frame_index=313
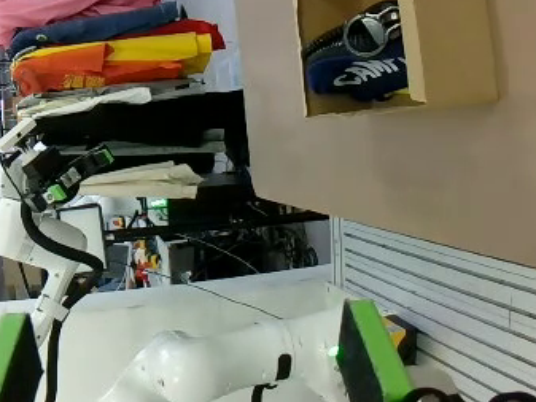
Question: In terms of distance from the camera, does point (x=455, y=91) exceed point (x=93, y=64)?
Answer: No.

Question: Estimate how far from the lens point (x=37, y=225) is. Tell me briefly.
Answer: It's about 2.9 ft away.

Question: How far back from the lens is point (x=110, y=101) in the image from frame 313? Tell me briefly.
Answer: 6.4 ft, roughly.

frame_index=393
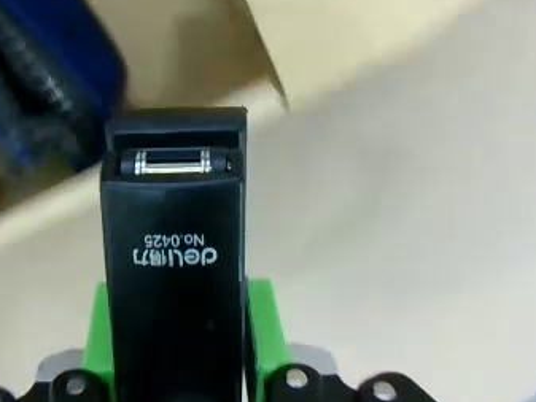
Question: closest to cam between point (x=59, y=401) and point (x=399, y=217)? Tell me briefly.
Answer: It's point (x=59, y=401).

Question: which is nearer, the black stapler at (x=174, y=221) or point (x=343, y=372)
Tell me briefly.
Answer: The black stapler at (x=174, y=221) is closest.

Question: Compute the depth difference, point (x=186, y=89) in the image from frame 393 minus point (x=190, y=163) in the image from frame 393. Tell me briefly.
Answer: That's about 0.8 ft.

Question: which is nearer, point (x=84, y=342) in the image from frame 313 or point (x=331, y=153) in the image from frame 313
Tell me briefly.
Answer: Point (x=331, y=153) in the image from frame 313 is the nearer one.

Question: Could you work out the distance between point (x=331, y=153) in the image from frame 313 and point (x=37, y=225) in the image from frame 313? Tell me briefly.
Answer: ~1.6 ft

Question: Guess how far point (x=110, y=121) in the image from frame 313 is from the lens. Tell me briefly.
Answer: The camera is 6.5 ft from point (x=110, y=121) in the image from frame 313.

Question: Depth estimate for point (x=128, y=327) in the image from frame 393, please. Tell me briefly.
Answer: The depth is 0.3 ft.

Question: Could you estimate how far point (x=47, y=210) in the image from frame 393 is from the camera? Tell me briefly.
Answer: The camera is 0.9 ft from point (x=47, y=210) in the image from frame 393.

